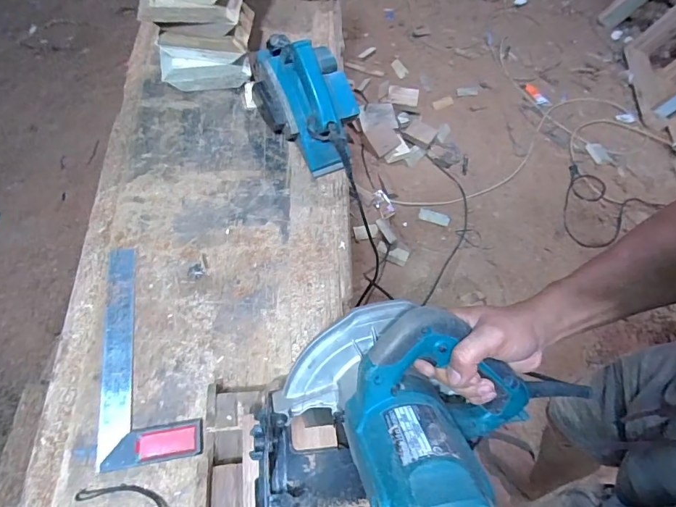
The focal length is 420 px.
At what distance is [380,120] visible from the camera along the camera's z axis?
5.301 ft

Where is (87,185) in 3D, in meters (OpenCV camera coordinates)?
(-0.987, -0.270, 1.664)

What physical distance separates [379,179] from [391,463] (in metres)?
1.289

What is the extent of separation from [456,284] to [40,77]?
1921mm

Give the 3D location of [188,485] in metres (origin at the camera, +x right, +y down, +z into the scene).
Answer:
(-0.187, 0.290, 0.528)

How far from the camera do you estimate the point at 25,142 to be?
175.5 cm

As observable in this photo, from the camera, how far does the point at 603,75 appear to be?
7.206 feet

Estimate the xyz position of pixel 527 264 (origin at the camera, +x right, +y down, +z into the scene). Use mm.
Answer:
(665, 39, 1470)

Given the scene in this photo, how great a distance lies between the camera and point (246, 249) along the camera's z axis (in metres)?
0.666

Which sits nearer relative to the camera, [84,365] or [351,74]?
[84,365]

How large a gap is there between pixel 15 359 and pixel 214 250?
1.205m

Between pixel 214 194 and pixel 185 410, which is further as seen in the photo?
pixel 214 194

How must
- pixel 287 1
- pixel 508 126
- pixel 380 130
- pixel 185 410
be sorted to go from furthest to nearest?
pixel 508 126
pixel 380 130
pixel 287 1
pixel 185 410

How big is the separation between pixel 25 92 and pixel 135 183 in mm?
1581

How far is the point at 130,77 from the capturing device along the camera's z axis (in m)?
0.816

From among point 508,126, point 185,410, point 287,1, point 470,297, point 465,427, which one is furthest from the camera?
point 508,126

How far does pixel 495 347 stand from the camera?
14.44 inches

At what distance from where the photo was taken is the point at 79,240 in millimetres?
1550

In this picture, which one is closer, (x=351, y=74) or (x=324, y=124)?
(x=324, y=124)

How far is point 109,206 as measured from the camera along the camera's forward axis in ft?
2.234

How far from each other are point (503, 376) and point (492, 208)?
4.175 ft

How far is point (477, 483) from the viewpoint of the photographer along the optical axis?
0.307 metres

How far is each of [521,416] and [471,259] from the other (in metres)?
1.054
